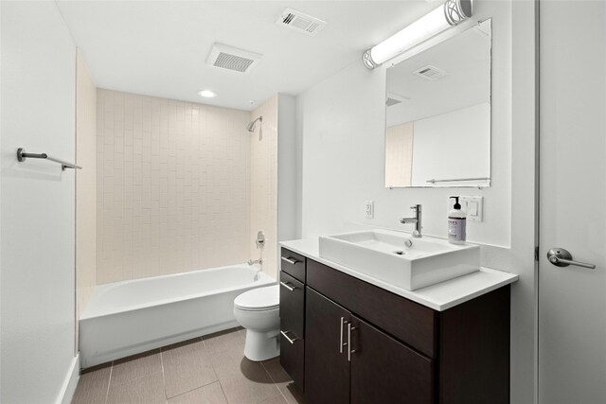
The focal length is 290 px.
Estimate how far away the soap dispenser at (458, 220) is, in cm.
136.0
